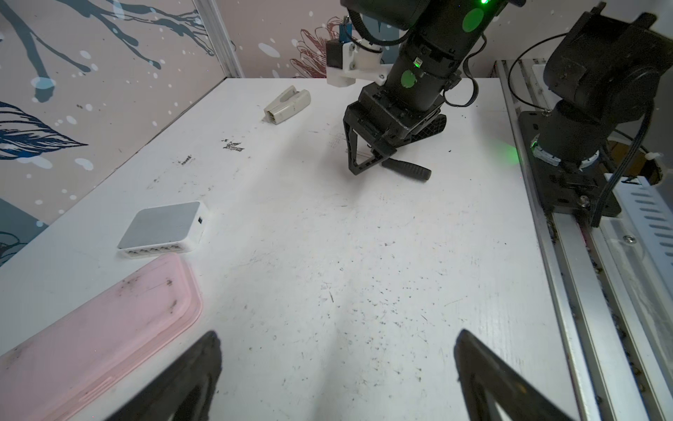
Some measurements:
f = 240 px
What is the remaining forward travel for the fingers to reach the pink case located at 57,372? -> 2.8 inches
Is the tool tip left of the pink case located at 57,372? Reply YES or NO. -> NO
